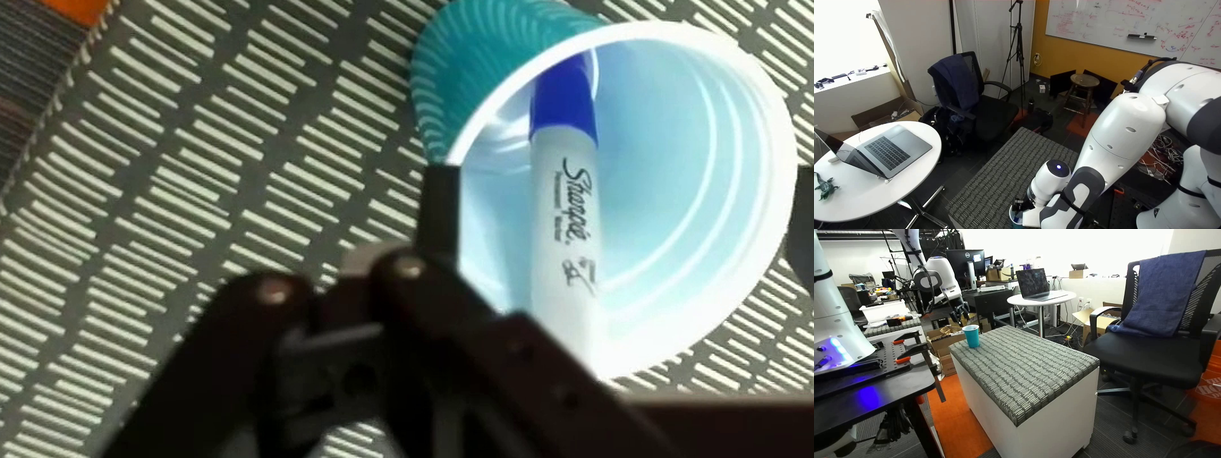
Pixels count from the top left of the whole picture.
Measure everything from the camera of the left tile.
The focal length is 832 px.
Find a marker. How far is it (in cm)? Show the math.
Position in the image: (567, 215)
Opposite edges: (535, 212), (598, 212)
Size in pixels = 598 - 535 = 63 px
Real size ≈ 1.8 cm
Depth = focal length * real size / size in pixels = 832 * 1.8 / 63 = 23.8 cm
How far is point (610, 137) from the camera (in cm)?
26.2
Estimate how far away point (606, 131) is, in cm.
26.3
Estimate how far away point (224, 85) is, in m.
0.286
